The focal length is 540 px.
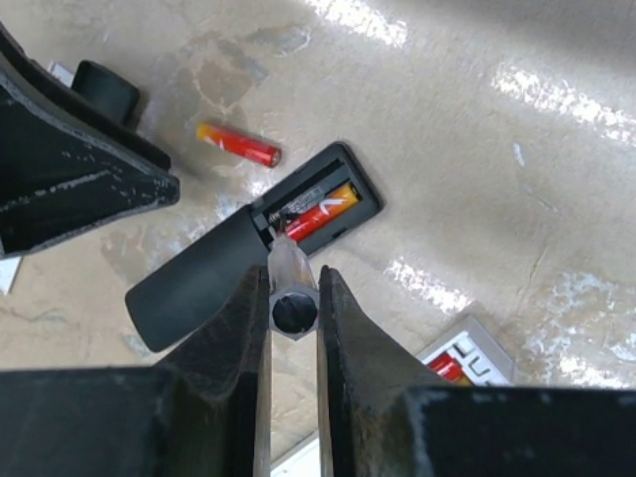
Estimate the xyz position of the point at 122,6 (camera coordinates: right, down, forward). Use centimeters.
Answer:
(-10.3, -12.3, 27.3)

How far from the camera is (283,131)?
9.92 inches

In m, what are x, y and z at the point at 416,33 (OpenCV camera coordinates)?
(0.041, -0.087, 0.223)

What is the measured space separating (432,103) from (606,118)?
0.066 m

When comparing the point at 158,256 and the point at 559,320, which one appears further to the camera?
the point at 158,256

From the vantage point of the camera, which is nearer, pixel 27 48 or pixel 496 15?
pixel 496 15

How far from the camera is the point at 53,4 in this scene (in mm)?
290

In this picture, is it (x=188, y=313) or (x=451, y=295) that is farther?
(x=188, y=313)

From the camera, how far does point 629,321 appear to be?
0.213 meters

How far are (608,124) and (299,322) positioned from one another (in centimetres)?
15.2

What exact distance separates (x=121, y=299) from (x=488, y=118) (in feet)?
0.720

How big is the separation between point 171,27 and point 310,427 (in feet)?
0.703

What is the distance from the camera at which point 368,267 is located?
24.8cm

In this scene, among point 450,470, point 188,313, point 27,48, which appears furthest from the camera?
point 27,48

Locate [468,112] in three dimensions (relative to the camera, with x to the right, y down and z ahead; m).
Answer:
(0.062, -0.052, 0.221)

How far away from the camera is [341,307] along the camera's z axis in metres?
0.111

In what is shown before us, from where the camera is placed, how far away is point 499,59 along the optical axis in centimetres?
21.3

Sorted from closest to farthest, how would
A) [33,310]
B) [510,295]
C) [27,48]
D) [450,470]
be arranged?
[450,470] → [510,295] → [27,48] → [33,310]

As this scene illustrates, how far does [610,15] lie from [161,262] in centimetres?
23.7

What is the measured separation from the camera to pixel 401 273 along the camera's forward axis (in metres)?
0.243

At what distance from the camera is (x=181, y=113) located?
0.271 metres

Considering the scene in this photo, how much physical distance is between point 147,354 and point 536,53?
24.9 centimetres

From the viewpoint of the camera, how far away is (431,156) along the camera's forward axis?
22.9 cm
